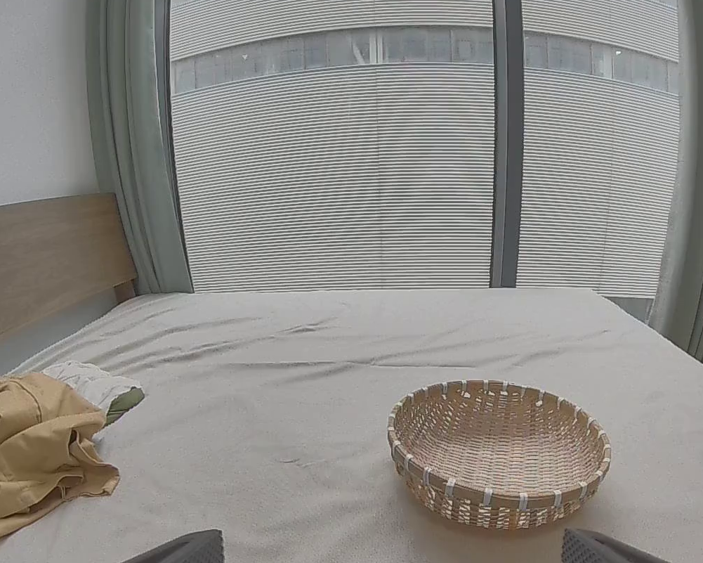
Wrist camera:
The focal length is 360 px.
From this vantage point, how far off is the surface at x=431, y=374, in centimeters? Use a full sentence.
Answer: In camera coordinates, the surface at x=431, y=374 has a depth of 70.3 centimeters.
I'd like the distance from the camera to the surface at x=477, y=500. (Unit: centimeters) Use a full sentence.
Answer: From the lens, the surface at x=477, y=500 is about 28.6 centimeters away.
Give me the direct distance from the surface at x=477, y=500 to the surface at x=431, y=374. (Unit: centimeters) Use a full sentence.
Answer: The distance from the surface at x=477, y=500 to the surface at x=431, y=374 is 41.9 centimeters.
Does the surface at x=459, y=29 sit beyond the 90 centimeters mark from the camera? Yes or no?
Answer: yes
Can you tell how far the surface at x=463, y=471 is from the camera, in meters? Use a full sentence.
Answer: In camera coordinates, the surface at x=463, y=471 has a depth of 0.429 meters.
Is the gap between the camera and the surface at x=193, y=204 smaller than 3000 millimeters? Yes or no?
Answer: yes
